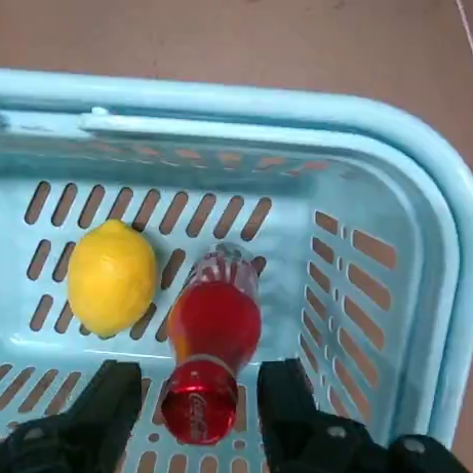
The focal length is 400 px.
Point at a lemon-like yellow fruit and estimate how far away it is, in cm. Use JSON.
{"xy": [113, 267], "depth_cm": 27.0}
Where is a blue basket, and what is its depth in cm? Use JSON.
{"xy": [361, 209], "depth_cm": 19.5}
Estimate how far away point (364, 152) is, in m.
0.131
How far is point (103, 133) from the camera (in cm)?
13.6
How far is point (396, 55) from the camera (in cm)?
28.4
